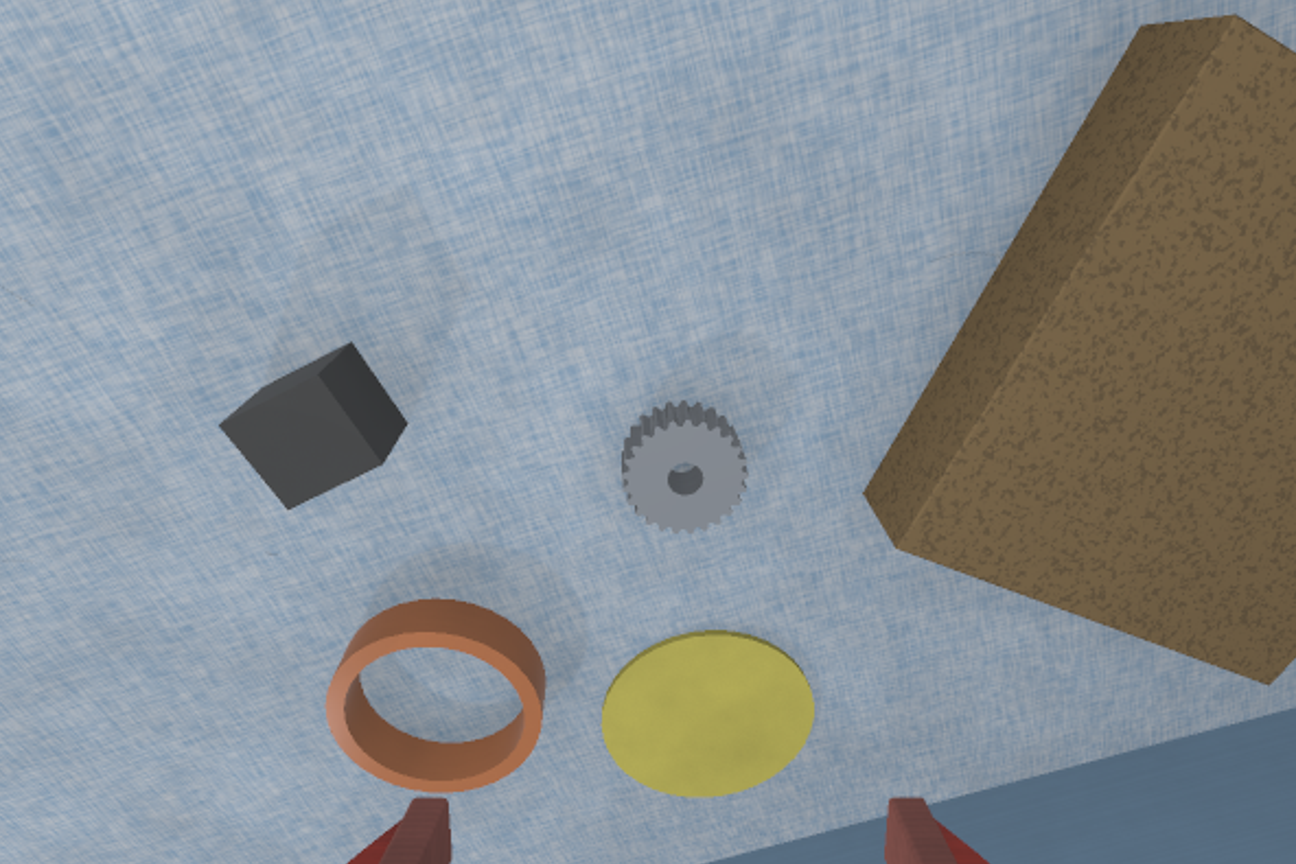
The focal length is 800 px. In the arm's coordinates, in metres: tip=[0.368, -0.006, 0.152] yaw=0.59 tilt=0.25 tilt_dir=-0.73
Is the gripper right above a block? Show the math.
Block: pixel (316, 427)
Where the gripper would land: (637, 385)
Error right in the image ≈ -0.108 m
Error up in the image ≈ 0.000 m
Image right, in the arm's axes = (cos(yaw), sin(yaw)) = (cos(0.59), sin(0.59)) = (0.831, 0.556)
Image up, in the arm's axes = (-sin(yaw), cos(yaw)) = (-0.556, 0.831)
Move = error right * image right + error up * image up = -0.108 * (0.831, 0.556) + 0.000 * (-0.556, 0.831) = (-0.090, -0.060) m
New position = tip + move = (0.368, -0.006) + (-0.090, -0.060) = (0.278, -0.066) m
Length of the move = sqrt((-0.090)^2 + (-0.060)^2) = 0.108 m
Lined up (within 0.02 m)? 0.108 >= 0.02, so no
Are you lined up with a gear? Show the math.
Gear: pixel (692, 486)
Where the gripper would land: (637, 385)
Error right in the image ≈ 0.020 m
Error up in the image ≈ -0.036 m
Image right, in the arm's axes = (cos(yaw), sin(yaw)) = (cos(0.59), sin(0.59)) = (0.831, 0.556)
Image up, in the arm's axes = (-sin(yaw), cos(yaw)) = (-0.556, 0.831)
Move = error right * image right + error up * image up = 0.020 * (0.831, 0.556) + (-0.036) * (-0.556, 0.831) = (0.037, -0.019) m
New position = tip + move = (0.368, -0.006) + (0.037, -0.019) = (0.405, -0.025) m
Length of the move = sqrt(0.037^2 + (-0.019)^2) = 0.042 m
Lined up (within 0.02 m)? 0.042 >= 0.02, so no
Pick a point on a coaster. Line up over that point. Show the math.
Coaster: pixel (708, 714)
Where the gripper would land: (637, 385)
Error right in the image ≈ 0.032 m
Error up in the image ≈ -0.163 m
Image right, in the arm's axes = (cos(yaw), sin(yaw)) = (cos(0.59), sin(0.59)) = (0.831, 0.556)
Image up, in the arm's axes = (-sin(yaw), cos(yaw)) = (-0.556, 0.831)
Move = error right * image right + error up * image up = 0.032 * (0.831, 0.556) + (-0.163) * (-0.556, 0.831) = (0.117, -0.118) m
New position = tip + move = (0.368, -0.006) + (0.117, -0.118) = (0.485, -0.124) m
Length of the move = sqrt(0.117^2 + (-0.118)^2) = 0.166 m
Lined up before the move (within 0.02 m)? 0.166 >= 0.02, so no
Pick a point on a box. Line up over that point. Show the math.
Box: pixel (1205, 359)
Where the gripper would land: (637, 385)
Error right in the image ≈ 0.189 m
Error up in the image ≈ 0.023 m
Image right, in the arm's axes = (cos(yaw), sin(yaw)) = (cos(0.59), sin(0.59)) = (0.831, 0.556)
Image up, in the arm's axes = (-sin(yaw), cos(yaw)) = (-0.556, 0.831)
Move = error right * image right + error up * image up = 0.189 * (0.831, 0.556) + 0.023 * (-0.556, 0.831) = (0.144, 0.124) m
New position = tip + move = (0.368, -0.006) + (0.144, 0.124) = (0.512, 0.118) m
Length of the move = sqrt(0.144^2 + 0.124^2) = 0.190 m
Lined up before the move (within 0.02 m)? 0.190 >= 0.02, so no
